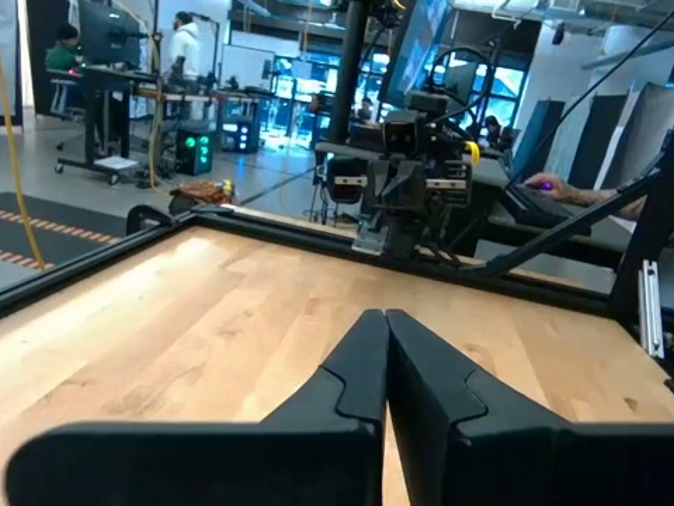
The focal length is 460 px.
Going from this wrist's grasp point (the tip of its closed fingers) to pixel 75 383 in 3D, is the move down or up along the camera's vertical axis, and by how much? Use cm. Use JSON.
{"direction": "down", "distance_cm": 8.5}

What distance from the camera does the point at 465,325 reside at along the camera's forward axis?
1.983 feet

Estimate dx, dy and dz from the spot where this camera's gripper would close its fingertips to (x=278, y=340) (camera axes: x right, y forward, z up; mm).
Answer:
(-73, 376, -74)

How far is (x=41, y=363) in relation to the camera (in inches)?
14.90

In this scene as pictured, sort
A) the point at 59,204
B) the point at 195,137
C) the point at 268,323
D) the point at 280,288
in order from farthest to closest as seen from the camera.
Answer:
the point at 195,137 > the point at 59,204 > the point at 280,288 > the point at 268,323

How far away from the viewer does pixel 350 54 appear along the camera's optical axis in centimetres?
108.7

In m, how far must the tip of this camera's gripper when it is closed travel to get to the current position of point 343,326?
0.43

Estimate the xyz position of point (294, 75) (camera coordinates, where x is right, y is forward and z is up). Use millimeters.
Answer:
(-486, 5168, 2011)

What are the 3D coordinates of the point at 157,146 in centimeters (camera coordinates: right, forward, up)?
(-184.1, 468.3, 108.8)

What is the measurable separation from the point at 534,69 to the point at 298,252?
507.4 cm

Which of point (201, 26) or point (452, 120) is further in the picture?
point (201, 26)

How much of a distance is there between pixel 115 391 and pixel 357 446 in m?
0.39

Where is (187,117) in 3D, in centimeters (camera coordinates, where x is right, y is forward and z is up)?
(-162.1, 494.1, 146.7)

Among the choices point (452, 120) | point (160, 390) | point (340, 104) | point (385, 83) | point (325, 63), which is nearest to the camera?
point (160, 390)

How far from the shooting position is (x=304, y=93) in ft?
17.28

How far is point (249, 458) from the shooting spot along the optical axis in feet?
0.11

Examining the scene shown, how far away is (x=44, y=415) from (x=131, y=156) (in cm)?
497.1

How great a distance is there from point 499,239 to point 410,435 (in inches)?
39.87

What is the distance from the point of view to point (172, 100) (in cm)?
464.1

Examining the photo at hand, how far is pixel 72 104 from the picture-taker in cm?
517.2

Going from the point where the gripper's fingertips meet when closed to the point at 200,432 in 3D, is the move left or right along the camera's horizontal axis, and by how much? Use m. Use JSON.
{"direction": "left", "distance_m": 0.021}

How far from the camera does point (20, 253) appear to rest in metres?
2.46

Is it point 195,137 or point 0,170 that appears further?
point 195,137

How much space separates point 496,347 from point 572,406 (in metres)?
0.11

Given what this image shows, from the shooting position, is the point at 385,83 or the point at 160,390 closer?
the point at 160,390

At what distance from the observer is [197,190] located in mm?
2863

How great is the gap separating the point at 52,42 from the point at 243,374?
19.043 ft
